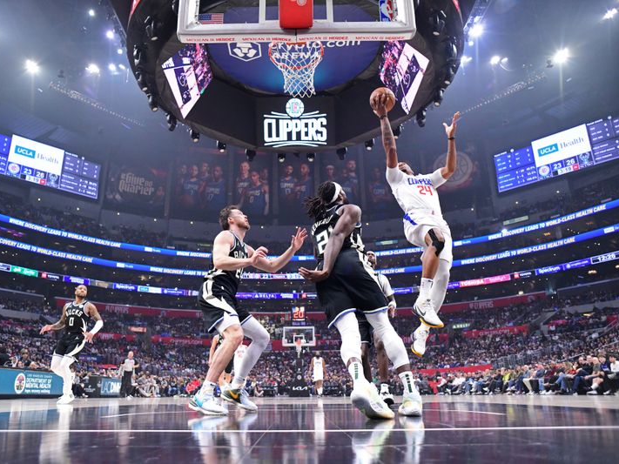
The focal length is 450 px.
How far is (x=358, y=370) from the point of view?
3.62m

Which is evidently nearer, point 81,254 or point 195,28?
point 195,28

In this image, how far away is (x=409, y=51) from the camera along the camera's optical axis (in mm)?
7733

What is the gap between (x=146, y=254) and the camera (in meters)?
43.7

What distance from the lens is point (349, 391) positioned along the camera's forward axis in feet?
78.9

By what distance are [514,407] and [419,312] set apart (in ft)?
5.19

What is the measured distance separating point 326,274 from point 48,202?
42.6 metres

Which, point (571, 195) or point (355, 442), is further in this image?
point (571, 195)

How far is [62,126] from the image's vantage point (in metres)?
38.3

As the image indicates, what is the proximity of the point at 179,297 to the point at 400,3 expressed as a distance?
43.4 m

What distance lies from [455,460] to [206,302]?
12.0 ft

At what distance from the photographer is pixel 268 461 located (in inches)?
67.5

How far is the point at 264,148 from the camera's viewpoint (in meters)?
8.94

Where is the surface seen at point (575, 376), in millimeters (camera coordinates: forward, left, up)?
(12903, -7592, -4122)

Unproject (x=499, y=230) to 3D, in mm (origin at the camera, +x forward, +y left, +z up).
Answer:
(41560, -17478, 159)

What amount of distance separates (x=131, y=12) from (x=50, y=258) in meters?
36.8

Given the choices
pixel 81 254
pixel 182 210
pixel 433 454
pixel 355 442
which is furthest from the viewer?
pixel 182 210

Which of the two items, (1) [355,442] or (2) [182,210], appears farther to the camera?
(2) [182,210]

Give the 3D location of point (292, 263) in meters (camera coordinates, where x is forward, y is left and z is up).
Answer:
(48.69, 1.92, -3.42)

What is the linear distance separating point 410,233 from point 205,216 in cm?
4361

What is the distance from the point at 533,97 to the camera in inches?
1501

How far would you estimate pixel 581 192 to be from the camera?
37.7 meters

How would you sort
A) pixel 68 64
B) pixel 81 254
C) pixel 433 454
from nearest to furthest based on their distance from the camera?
pixel 433 454 → pixel 68 64 → pixel 81 254
